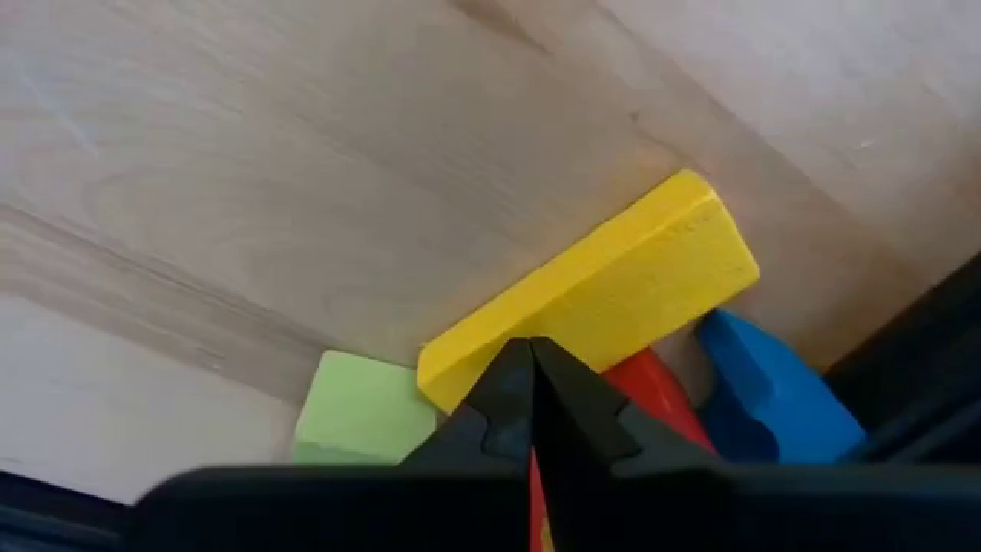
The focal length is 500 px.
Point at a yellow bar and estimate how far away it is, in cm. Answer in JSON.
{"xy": [662, 262], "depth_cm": 10.0}
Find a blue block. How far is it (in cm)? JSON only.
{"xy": [774, 416], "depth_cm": 10.7}
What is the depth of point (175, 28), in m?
0.086
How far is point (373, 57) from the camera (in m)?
0.090
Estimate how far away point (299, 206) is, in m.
0.104
